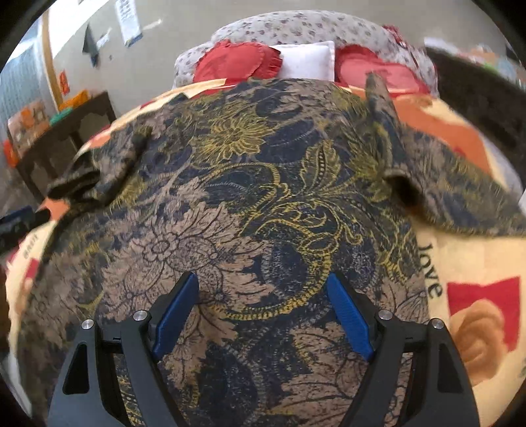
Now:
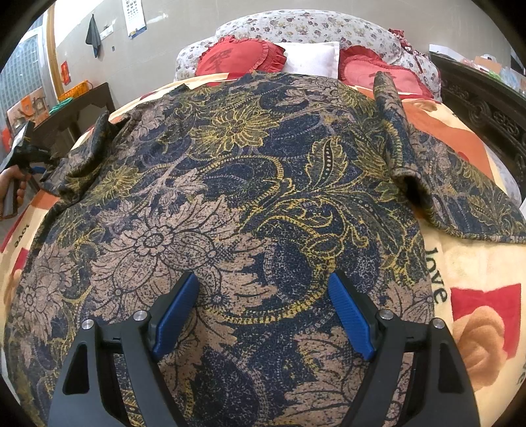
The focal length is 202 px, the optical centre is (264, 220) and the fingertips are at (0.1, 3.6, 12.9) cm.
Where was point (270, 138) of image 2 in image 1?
[266, 145]
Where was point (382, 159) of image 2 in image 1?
[374, 159]
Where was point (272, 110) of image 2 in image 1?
[268, 117]
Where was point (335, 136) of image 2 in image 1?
[328, 140]
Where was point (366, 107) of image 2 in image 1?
[359, 108]
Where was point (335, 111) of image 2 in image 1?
[328, 115]
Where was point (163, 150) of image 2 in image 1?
[166, 159]
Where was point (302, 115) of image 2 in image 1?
[297, 121]
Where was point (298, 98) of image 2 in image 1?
[292, 104]
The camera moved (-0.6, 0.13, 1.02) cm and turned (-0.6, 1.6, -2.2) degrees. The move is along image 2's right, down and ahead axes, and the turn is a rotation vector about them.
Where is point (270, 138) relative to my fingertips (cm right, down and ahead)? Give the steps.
In image 1: (266, 145)
Lens distortion: small
Corrected for the turn = (266, 145) rotated by (0.6, -1.6, 2.2) degrees = (263, 143)
Shift in x = 263 − 270 = -7 px, too small to triangulate
Depth ≈ 18.7 cm
Right of the camera ≈ 0.6 cm
Down from the camera ≈ -8.1 cm
From the fingertips = (right, down, depth) − fingertips = (0.6, -8.1, 18.7) − (0.1, 3.6, 12.9) = (0.5, -11.7, 5.8) cm
Would the fingertips close on that exact spot? no
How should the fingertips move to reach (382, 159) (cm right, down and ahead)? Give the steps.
In image 1: (374, 159)
Lens distortion: too large to triangulate
Depth ≈ 16.2 cm
Right of the camera ≈ 11.2 cm
Down from the camera ≈ -5.8 cm
From the fingertips = (right, down, depth) − fingertips = (11.2, -5.8, 16.2) − (0.1, 3.6, 12.9) = (11.1, -9.4, 3.3) cm
Would the fingertips close on that exact spot? no
